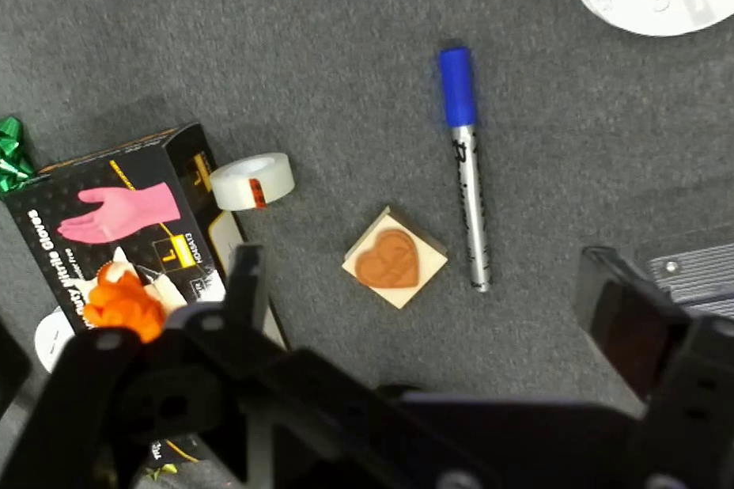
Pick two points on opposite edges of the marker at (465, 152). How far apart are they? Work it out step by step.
Real span: about 16.4 cm
Edge pixels: (453, 47), (481, 292)
Span in the image = sqrt((481 - 453)^2 + (292 - 47)^2) = 247 px
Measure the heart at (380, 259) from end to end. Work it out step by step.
Real span: about 4.1 cm
Edge pixels: (357, 259), (418, 259)
Span in the image = 418 - 357 = 61 px
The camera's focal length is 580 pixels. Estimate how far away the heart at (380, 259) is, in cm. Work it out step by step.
Depth = focal length * real span / span in the image = 580 * 4.1 / 61 = 39.0 cm
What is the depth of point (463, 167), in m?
0.364
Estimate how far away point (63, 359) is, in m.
0.102
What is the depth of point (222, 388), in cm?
10.7
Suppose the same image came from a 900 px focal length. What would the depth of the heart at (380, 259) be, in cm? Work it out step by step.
Depth = focal length * real span / span in the image = 900 * 4.1 / 61 = 60.5 cm
